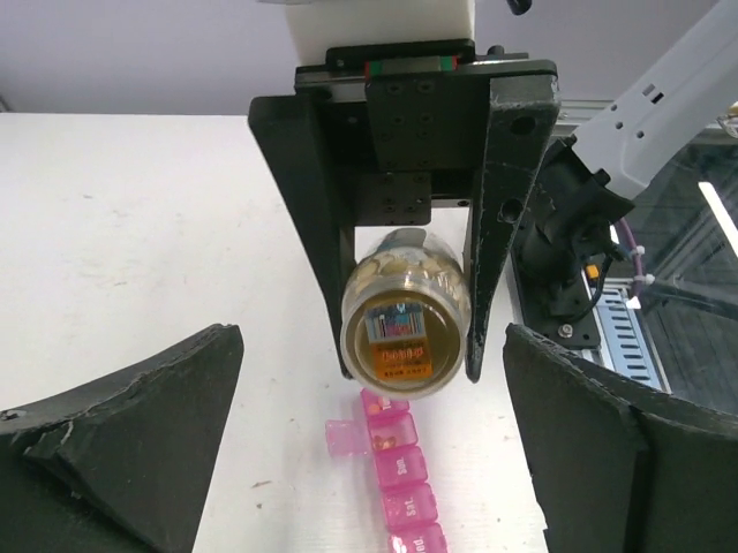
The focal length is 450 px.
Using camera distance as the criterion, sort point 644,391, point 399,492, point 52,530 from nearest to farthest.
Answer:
point 52,530 → point 644,391 → point 399,492

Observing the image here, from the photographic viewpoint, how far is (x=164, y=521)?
98 mm

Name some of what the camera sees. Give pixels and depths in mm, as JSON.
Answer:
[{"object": "pink containers", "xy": [403, 483], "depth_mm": 347}, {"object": "bottle", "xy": [403, 334], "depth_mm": 141}]

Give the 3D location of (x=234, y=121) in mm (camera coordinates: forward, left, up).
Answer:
(629, 188, 223)

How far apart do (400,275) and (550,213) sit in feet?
0.95

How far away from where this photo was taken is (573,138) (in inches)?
14.77

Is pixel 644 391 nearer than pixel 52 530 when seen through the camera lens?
No

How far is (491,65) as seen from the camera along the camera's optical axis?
0.469 ft

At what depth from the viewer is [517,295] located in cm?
47.4

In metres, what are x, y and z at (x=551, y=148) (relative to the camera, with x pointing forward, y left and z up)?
(0.387, -0.157, 0.115)

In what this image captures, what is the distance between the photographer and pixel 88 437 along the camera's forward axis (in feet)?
0.23

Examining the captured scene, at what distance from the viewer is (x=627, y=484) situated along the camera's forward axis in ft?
0.25

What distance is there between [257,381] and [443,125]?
1.061ft

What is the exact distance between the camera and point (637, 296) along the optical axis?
476 millimetres

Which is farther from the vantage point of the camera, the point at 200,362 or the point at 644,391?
the point at 200,362

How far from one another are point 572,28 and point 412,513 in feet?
1.98

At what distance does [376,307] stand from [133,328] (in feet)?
1.28

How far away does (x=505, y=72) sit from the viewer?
0.14 m
